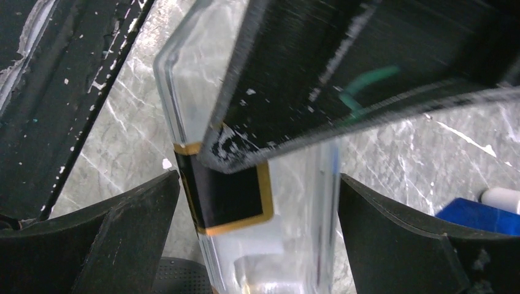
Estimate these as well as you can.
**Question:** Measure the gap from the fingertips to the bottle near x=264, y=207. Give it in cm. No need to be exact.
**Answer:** 4

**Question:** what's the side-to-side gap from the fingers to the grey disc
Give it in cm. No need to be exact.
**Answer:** left: 8

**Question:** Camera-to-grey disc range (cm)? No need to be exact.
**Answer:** 26

